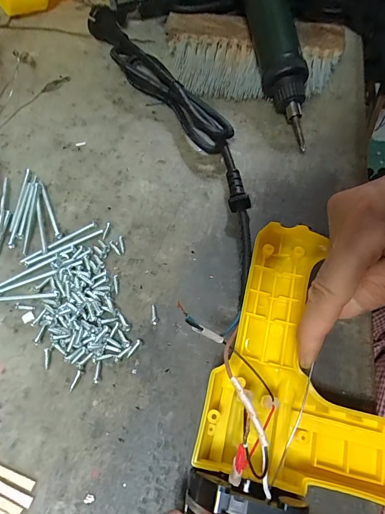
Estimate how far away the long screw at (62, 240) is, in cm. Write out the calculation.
Edges: (22, 263), (96, 224)
Actual size across the line of sight ≈ 6.5 cm
Size in the image = sqrt((96 - 22)^2 + (263 - 224)^2) = 84 px
Focal length ≈ 330 px
Depth = focal length * actual size / size in the image = 330 * 6.5 / 84 = 25.5 cm
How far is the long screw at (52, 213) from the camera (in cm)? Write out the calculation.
Edges: (39, 182), (59, 238)
Actual size across the line of sight ≈ 4.9 cm
Size in the image = sqrt((59 - 39)^2 + (238 - 182)^2) = 59 px
Depth = focal length * actual size / size in the image = 330 * 4.9 / 59 = 27.4 cm
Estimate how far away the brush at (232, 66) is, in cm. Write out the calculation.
Edges: (166, 34), (344, 50)
Actual size across the line of sight ≈ 19.3 cm
Size in the image = sqrt((344 - 166)^2 + (50 - 34)^2) = 179 px
Depth = focal length * actual size / size in the image = 330 * 19.3 / 179 = 35.6 cm
